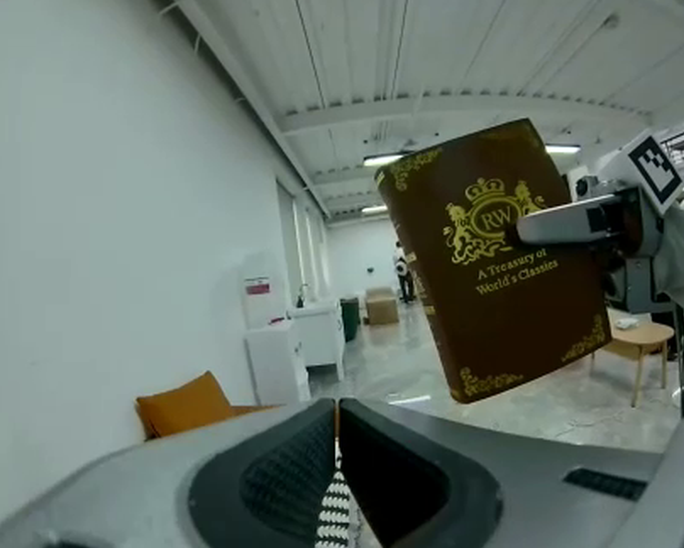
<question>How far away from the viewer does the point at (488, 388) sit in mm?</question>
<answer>187 mm.</answer>
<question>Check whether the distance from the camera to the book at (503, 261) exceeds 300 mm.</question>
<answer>No.</answer>
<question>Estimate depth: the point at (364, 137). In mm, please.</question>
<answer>3148 mm.</answer>
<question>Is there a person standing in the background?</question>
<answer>Yes, someone is standing in the background.</answer>
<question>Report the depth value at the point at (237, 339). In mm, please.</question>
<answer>1464 mm.</answer>
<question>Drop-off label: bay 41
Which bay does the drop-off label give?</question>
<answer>Bay 41</answer>
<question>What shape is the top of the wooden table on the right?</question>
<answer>The table top is round.</answer>
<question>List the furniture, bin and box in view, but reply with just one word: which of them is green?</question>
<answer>Bin</answer>
